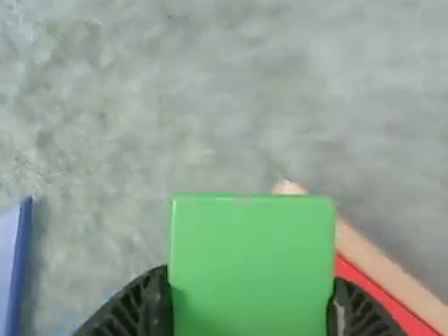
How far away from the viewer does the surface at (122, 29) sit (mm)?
208mm.
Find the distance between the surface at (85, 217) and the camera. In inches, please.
8in.
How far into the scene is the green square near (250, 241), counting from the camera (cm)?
12cm.
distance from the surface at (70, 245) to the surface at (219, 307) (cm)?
11cm.
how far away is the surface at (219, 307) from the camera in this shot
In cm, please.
12cm.
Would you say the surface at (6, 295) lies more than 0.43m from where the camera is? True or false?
False.
